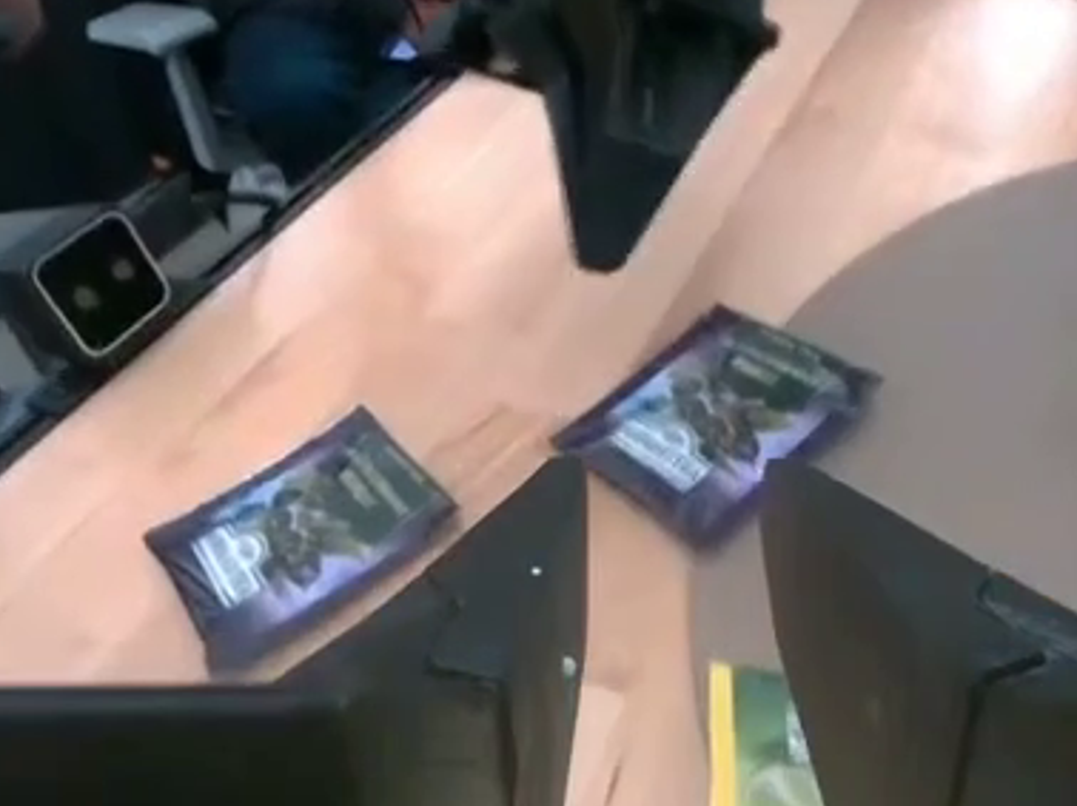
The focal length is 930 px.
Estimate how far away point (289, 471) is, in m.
0.29
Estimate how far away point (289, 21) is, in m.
1.25
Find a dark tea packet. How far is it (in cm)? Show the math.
Location: (272, 556)
Edge pixels: (185, 606), (421, 467)
Size in the image = √((421 − 185)² + (606 − 467)²) = 274 px
Actual size ≈ 7.4 cm
Depth = focal length × actual size ÷ size in the image = 930 × 7.4 ÷ 274 = 25.1 cm
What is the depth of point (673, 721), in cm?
20.5
